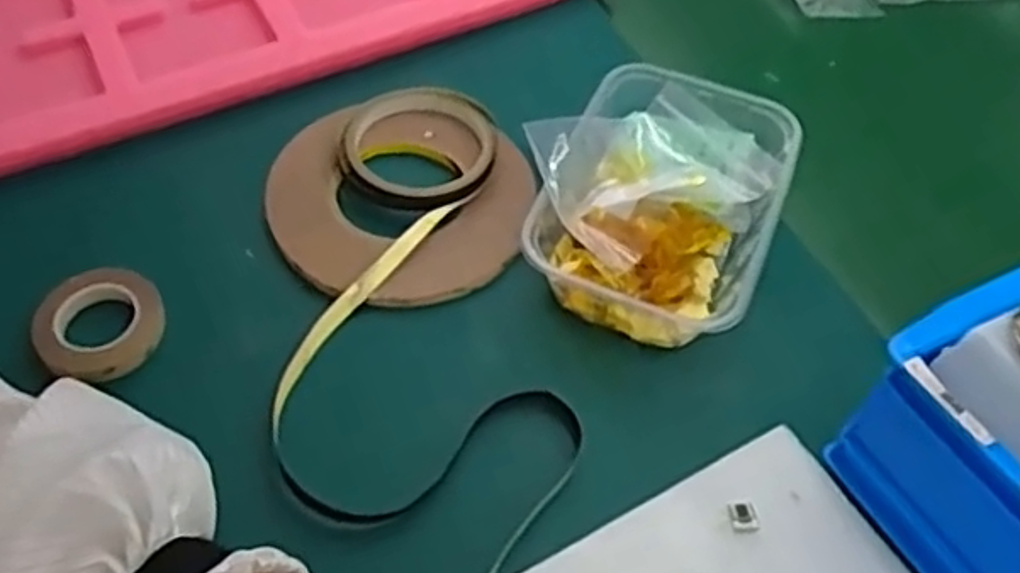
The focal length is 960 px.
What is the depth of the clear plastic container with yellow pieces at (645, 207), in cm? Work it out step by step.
Edges: (661, 67), (661, 348)
True span ≈ 15.4 cm
Span in pixels = 348 − 67 = 281 px
Depth = focal length × true span ÷ span in pixels = 960 × 15.4 ÷ 281 = 52.6 cm
